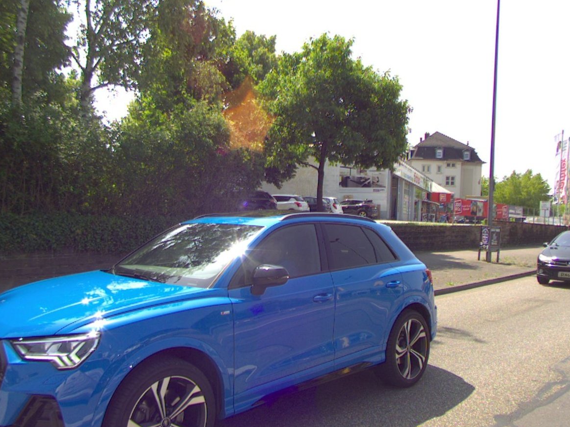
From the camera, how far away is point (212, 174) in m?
14.0

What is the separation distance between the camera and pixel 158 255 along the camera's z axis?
4363mm

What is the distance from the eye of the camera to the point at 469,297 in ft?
33.5

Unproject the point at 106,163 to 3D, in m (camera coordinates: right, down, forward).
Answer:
(-4.34, -1.17, 11.48)

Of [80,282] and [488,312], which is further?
[488,312]

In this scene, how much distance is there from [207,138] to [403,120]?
9.16 m

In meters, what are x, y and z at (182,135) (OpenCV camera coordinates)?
(-2.65, -1.94, 12.35)

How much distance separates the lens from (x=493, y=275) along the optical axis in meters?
13.3

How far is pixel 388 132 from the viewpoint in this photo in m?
18.7

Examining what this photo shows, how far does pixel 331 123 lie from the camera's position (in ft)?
66.2

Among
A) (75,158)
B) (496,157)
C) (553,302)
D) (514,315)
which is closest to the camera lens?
(514,315)

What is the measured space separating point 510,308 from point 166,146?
8.61 m

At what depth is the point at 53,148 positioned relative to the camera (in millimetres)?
10481

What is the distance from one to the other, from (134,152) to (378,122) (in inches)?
412

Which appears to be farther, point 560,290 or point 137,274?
point 560,290

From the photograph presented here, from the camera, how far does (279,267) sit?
394 centimetres

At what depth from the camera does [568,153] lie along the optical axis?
42168 mm

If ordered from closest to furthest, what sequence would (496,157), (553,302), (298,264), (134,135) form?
(298,264) → (553,302) → (134,135) → (496,157)

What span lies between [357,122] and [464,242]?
9.46 m

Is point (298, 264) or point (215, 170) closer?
point (298, 264)

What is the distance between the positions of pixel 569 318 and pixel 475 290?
291 cm

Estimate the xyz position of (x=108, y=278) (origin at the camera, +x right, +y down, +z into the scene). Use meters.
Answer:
(-1.27, 0.45, 3.39)

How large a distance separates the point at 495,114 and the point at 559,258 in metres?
7.34
